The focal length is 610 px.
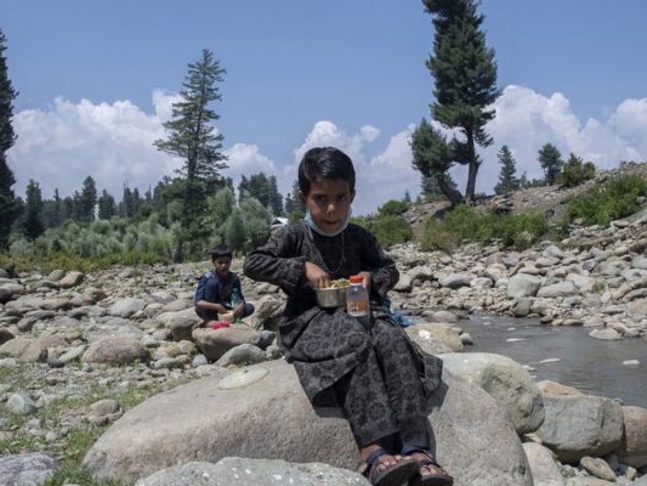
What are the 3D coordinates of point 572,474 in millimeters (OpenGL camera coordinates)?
(1749, -1625, -4276)

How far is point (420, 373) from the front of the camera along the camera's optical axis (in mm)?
3181

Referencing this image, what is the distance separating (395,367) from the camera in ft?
9.73

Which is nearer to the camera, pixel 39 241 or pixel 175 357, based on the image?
pixel 175 357

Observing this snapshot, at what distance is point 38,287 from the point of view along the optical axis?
53.7 feet

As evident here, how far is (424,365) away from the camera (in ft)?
10.5

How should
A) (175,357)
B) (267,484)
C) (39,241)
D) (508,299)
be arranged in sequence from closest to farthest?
(267,484)
(175,357)
(508,299)
(39,241)

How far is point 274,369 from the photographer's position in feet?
11.4

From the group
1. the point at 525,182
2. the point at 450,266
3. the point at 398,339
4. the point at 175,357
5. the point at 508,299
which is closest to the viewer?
the point at 398,339

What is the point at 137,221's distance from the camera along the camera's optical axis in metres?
49.4

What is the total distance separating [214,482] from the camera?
2455 millimetres

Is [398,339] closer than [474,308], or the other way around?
[398,339]

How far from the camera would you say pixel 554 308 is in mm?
12331

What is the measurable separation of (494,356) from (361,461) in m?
2.07

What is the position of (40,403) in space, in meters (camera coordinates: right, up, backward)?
(-2.35, -1.34, -5.06)

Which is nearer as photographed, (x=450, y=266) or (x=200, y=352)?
(x=200, y=352)

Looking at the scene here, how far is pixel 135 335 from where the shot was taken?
8.76 meters

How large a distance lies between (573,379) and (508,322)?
483cm

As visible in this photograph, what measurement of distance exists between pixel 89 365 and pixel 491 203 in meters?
25.6

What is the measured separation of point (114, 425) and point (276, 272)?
126 cm

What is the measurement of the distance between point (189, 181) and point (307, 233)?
27688 mm

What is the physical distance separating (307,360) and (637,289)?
35.1 ft

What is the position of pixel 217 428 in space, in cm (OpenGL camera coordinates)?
(-53, -92, -304)
